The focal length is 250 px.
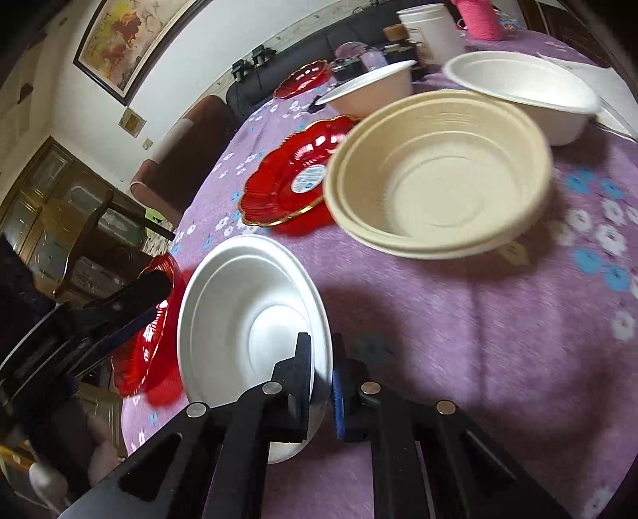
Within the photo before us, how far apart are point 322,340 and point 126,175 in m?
3.49

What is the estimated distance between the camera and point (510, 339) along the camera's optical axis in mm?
93

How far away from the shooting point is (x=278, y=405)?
73mm

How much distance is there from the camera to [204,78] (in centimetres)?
127.7

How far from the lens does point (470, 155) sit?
144mm

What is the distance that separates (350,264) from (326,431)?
0.11 metres

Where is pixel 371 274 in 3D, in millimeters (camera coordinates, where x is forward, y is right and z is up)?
(159, 38, 1)

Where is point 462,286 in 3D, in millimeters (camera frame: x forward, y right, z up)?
(121, 84, -6)

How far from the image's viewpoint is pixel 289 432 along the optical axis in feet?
0.21

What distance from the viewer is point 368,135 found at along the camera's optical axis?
16.6 cm

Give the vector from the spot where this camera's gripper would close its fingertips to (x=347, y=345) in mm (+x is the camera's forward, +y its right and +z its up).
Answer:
(17, 19, -7)

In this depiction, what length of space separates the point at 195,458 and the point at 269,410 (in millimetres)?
30

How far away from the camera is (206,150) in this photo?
134.4cm

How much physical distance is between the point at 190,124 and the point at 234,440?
1.75 metres

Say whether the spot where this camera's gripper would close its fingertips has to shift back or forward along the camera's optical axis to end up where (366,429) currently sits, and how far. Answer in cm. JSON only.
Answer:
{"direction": "back", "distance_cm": 6.7}

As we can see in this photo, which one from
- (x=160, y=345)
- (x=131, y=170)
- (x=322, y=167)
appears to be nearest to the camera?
(x=160, y=345)

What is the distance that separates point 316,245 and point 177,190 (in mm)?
1362

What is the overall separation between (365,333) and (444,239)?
0.249 ft

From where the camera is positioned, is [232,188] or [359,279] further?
[232,188]

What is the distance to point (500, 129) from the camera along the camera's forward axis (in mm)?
108

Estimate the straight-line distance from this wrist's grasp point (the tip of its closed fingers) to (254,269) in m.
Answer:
0.06

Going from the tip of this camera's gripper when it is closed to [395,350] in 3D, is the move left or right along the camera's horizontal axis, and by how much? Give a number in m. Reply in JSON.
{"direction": "right", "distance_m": 0.044}

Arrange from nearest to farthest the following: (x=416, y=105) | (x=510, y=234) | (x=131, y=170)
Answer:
1. (x=510, y=234)
2. (x=416, y=105)
3. (x=131, y=170)

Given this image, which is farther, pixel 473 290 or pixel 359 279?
pixel 359 279

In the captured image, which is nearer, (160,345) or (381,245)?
(381,245)

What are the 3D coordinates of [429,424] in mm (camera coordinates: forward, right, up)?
(61, 36, -47)

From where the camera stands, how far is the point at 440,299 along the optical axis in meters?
0.13
